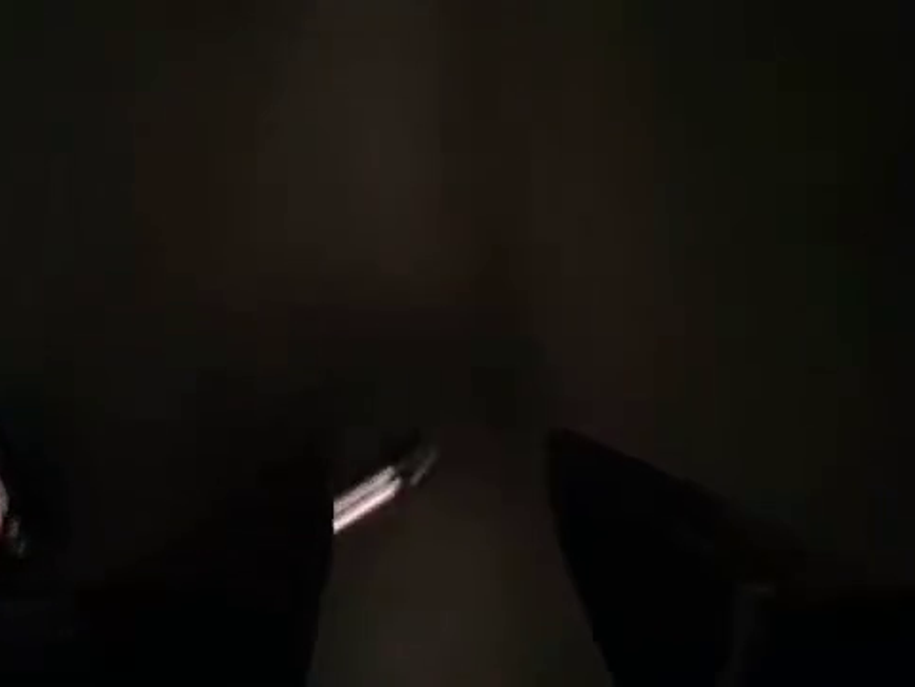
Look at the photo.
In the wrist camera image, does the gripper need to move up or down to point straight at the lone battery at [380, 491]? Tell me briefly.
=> I'd say down.
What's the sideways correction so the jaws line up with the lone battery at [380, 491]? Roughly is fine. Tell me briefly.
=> Approximately 11mm to the left.
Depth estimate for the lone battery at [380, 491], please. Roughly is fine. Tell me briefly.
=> Close to 177mm.
